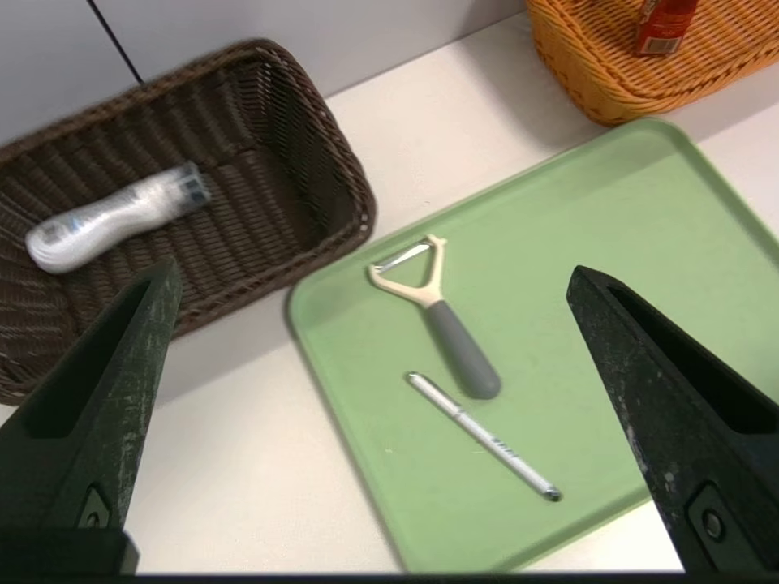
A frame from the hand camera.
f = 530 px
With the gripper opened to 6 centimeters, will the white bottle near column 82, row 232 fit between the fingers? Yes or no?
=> yes
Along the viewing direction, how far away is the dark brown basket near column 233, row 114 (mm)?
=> I'd estimate 455 millimeters.
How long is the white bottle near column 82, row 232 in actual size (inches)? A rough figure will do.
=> Somewhere around 6 inches.
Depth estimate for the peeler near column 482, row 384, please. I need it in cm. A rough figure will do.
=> The depth is 40 centimeters.
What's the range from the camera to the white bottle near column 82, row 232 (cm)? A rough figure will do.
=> The depth is 43 centimeters.
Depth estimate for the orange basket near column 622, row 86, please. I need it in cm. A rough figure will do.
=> It's about 42 centimeters away.
